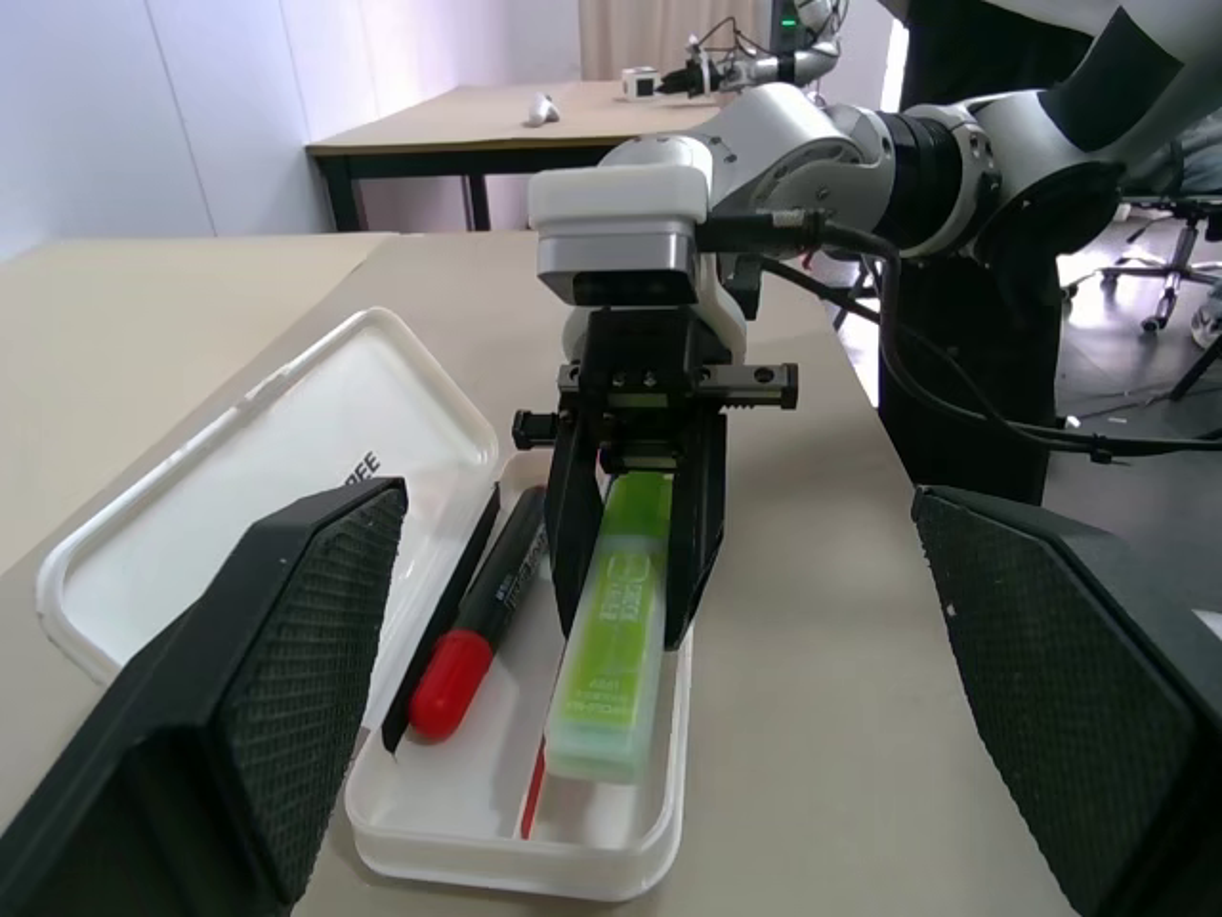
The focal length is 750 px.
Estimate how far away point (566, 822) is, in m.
0.21
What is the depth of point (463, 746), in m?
0.23
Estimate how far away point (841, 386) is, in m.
0.43
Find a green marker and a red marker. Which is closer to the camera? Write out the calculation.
Green marker: at (600, 717), depth ≈ 18.6 cm
Red marker: at (464, 654), depth ≈ 24.7 cm
Compare the depths: 18.6 < 24.7
Answer: green marker
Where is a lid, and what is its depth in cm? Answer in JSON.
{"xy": [363, 405], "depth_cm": 27.4}
